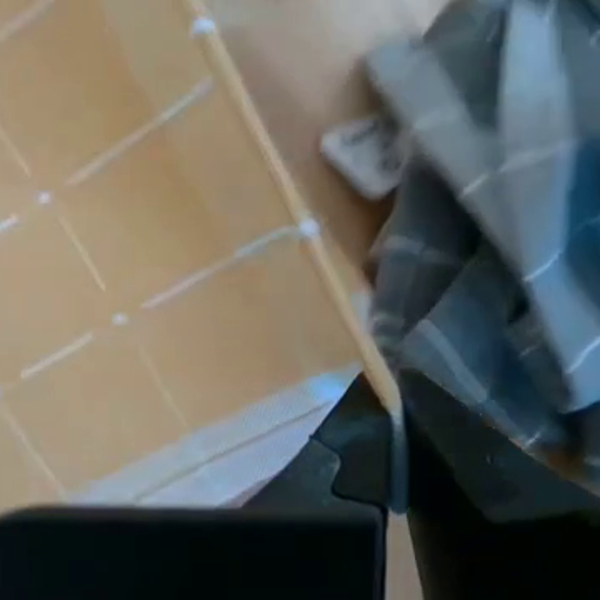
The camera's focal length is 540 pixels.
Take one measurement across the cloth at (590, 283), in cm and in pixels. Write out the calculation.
Actual size ≈ 18.6 cm
Edges: (590, 32), (590, 477)
Size in pixels = 477 − 32 = 445 px
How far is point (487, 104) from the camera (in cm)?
19.3
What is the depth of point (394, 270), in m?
0.210
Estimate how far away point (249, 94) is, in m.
0.216
